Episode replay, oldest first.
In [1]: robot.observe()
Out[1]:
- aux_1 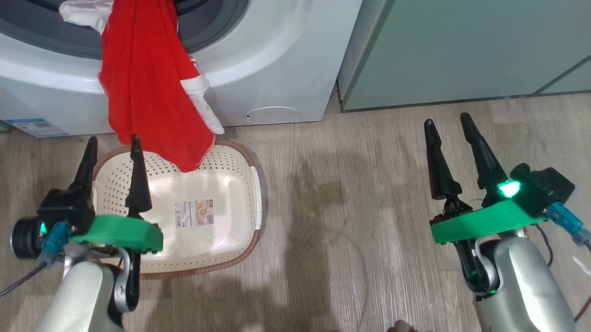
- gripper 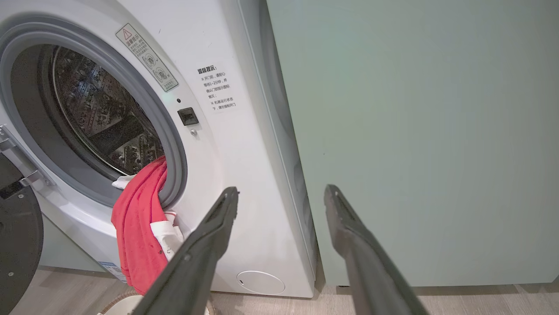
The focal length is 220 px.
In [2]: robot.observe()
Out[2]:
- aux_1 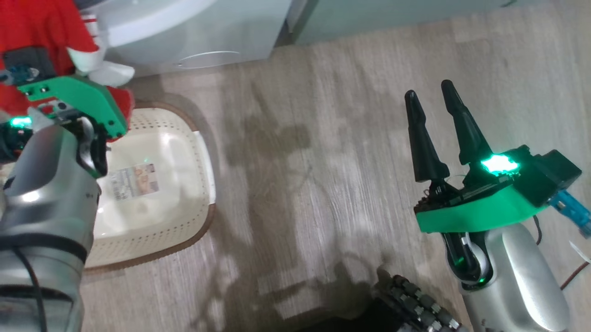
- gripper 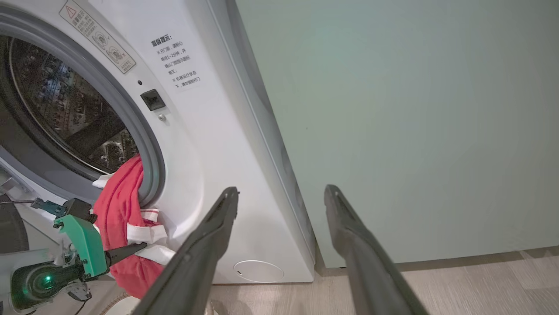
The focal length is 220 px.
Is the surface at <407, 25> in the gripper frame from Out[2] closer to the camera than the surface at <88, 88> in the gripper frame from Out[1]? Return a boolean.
true
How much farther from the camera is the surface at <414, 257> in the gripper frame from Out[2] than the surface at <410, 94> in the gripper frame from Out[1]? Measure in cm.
16.6
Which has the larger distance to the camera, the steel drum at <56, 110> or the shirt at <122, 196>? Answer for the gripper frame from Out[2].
steel drum
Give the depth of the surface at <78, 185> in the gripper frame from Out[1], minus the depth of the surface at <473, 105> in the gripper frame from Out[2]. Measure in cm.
20.0
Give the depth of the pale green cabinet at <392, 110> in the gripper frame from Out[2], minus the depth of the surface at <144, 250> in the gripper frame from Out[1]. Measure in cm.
-17.6
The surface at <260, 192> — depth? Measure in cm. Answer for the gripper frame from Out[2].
30.4
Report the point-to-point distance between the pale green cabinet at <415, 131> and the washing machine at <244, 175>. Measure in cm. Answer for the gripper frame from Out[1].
21.8
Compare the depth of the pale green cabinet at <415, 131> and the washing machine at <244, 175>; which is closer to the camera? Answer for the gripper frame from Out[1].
pale green cabinet
